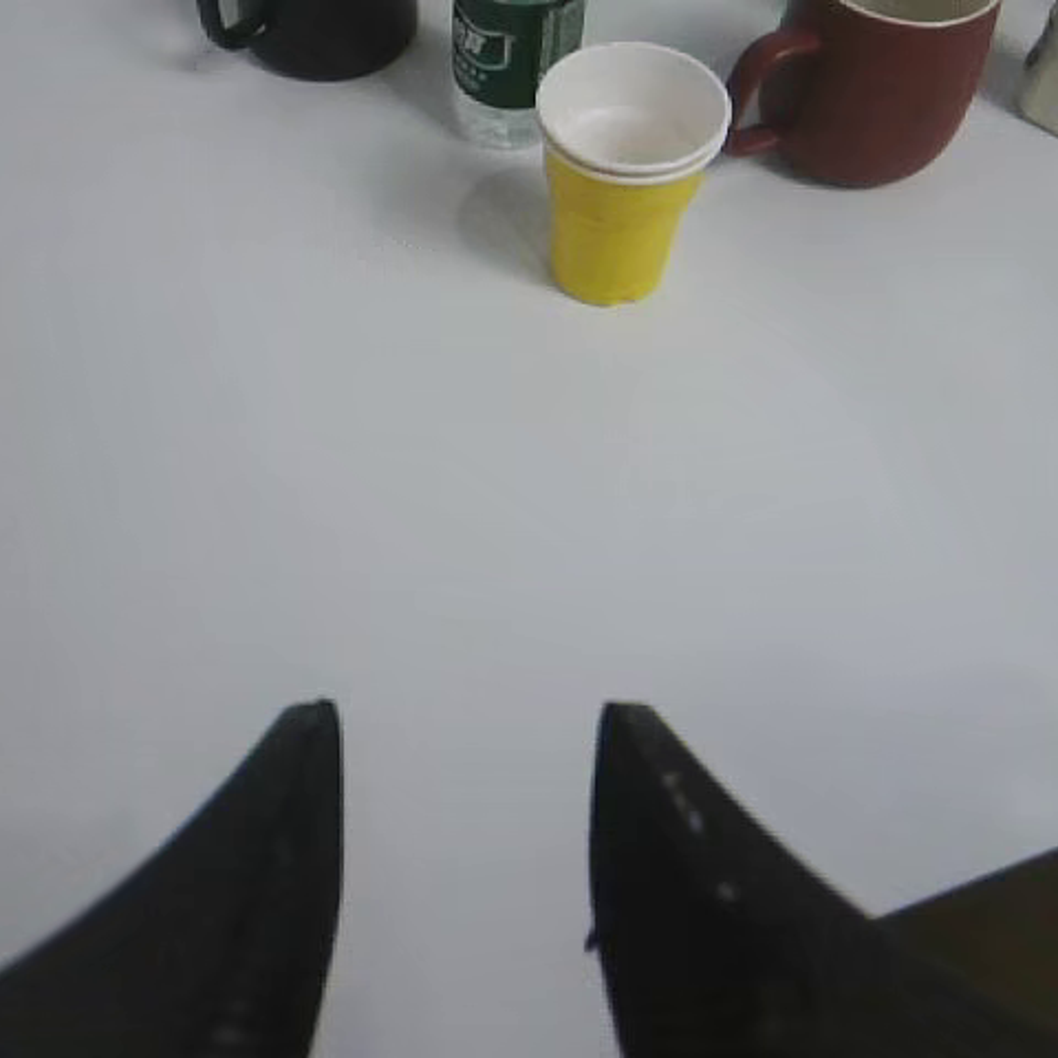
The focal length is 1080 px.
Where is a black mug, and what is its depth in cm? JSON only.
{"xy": [300, 38], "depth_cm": 52.2}
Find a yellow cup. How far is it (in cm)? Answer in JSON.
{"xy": [633, 115], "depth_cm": 43.7}
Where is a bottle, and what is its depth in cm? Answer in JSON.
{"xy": [508, 42], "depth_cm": 46.3}
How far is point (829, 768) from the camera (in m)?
0.34
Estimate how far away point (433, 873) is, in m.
0.32
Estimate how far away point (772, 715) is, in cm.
35.1
